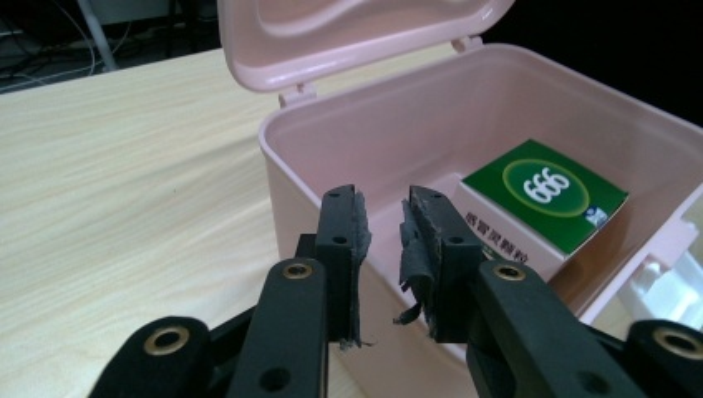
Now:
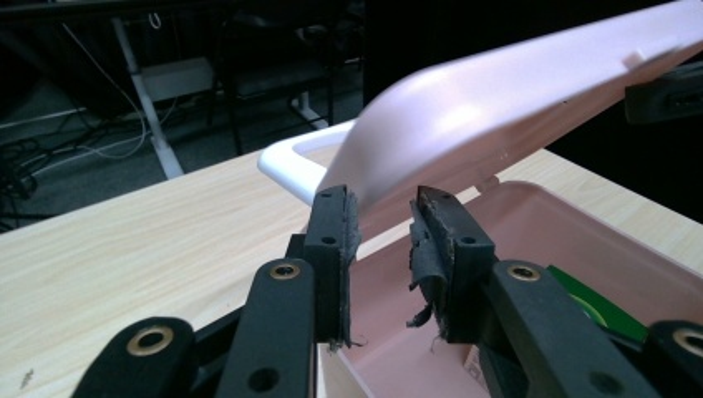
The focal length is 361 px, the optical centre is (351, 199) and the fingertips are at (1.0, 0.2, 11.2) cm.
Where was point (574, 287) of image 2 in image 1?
[558, 157]
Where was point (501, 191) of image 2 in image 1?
[482, 56]
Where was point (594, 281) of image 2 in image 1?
[578, 154]
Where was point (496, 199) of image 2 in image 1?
[476, 65]
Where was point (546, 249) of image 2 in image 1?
[527, 125]
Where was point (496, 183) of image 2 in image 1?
[478, 45]
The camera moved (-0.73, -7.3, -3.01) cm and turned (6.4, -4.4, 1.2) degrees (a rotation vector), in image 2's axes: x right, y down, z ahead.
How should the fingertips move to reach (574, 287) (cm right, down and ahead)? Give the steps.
Same point in image 1: (558, 157)
Lens distortion: small
Without the rotation = (558, 157) rotated by (-6.4, 4.4, -1.2) degrees = (594, 192)
Shift in y = 192 − 287 = -95 px
Pixels from centre = 192 − 199 = -7 px
Depth = (focal length × move down − pixels from centre × move ahead) ÷ shift = (361 × (-7.3) − (-7) × (-3.01)) ÷ (-95) = (-2635.3 − 21.07) ÷ (-95) = -2656.37 ÷ (-95) = 28.0 cm
Right of the camera ≈ 17.5 cm
Down from the camera ≈ 6.9 cm
From the fingertips = (right, down, depth) − fingertips = (17.5, 6.9, 28.0) − (1.0, 0.2, 11.2) = (16.5, 6.7, 16.8) cm
Would closing now pinch that exact spot? no
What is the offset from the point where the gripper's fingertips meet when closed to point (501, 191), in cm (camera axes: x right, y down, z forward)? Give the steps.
Same point in image 1: (482, 56)
Lens distortion: small
Without the rotation = (482, 56) rotated by (-6.4, 4.4, -1.2) degrees = (506, 94)
Shift in y = 94 − 191 = -97 px
Pixels from centre = 94 − 199 = -105 px
Depth = (focal length × move down − pixels from centre × move ahead) ÷ shift = (361 × (-7.3) − (-105) × (-3.01)) ÷ (-97) = (-2635.3 − 316.05) ÷ (-97) = -2951.35 ÷ (-97) = 30.4 cm
Right of the camera = (x − centre x) × depth ÷ focal length = (501 − 351) × 30.4 ÷ 361 = 12.6 cm
Down from the camera = (y − centre y) × depth ÷ focal length = (191 − 199) × 30.4 ÷ 361 = -0.7 cm
From the fingertips = (right, down, depth) − fingertips = (12.6, -0.7, 30.4) − (1.0, 0.2, 11.2) = (11.6, -0.9, 19.2) cm
Would closing now pinch that exact spot? no
